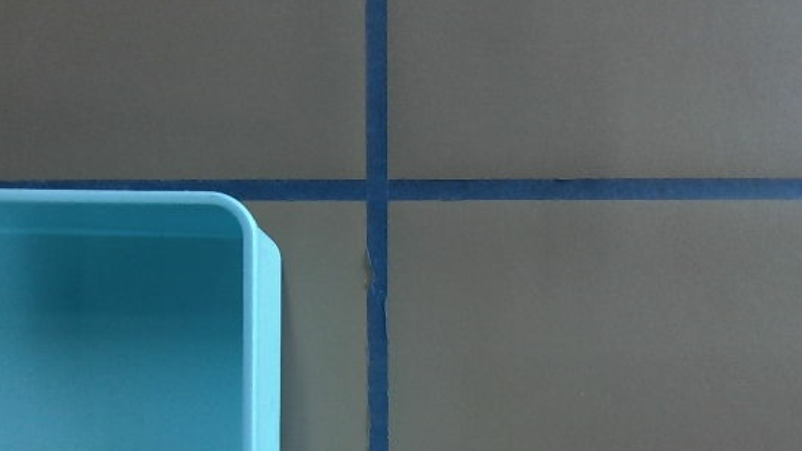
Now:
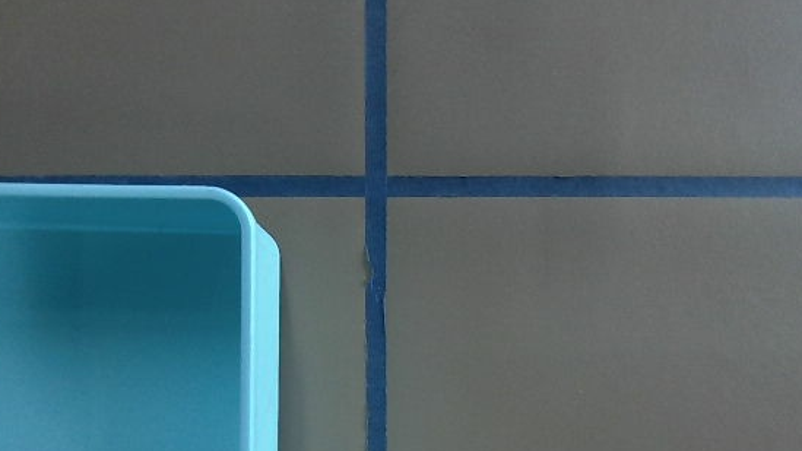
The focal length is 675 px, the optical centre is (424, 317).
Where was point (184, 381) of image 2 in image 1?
[186, 385]
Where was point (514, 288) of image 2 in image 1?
[516, 291]
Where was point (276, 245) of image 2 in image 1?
[278, 249]
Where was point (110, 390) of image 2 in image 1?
[112, 394]
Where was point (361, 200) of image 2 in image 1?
[362, 204]
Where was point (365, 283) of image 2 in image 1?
[367, 287]
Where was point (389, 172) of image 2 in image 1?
[390, 176]
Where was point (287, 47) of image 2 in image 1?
[287, 51]
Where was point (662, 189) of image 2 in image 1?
[663, 191]
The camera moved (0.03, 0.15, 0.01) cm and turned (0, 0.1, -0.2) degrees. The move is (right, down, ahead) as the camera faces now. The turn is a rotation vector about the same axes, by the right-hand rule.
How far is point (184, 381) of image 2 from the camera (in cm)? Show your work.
Match in image 1: (186, 385)
Lens distortion: small
Corrected for the turn = (186, 385) rotated by (0, -0.1, 0.2) degrees = (184, 384)
Disparity in y = 384 − 381 = 3 px, too small to triangulate
Depth by eye ≈ 32.4 cm
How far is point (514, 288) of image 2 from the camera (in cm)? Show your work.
Match in image 1: (516, 291)
Lens distortion: small
Corrected for the turn = (516, 291) rotated by (0, -0.1, 0.2) degrees = (515, 291)
Disparity in y = 291 − 288 = 3 px, too small to triangulate
Depth by eye ≈ 33.1 cm
